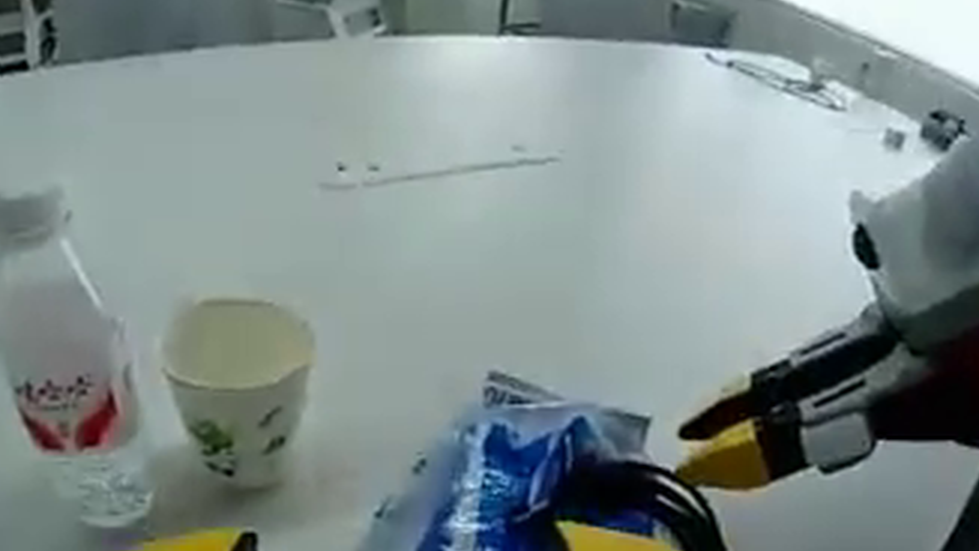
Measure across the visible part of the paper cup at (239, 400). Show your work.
True size ≈ 9.4 cm
Opposite edges: (239, 297), (239, 486)
Size in the image = 486 − 297 = 189 px
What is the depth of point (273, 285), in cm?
45.5
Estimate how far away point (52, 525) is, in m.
0.261
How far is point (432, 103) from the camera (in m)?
0.849
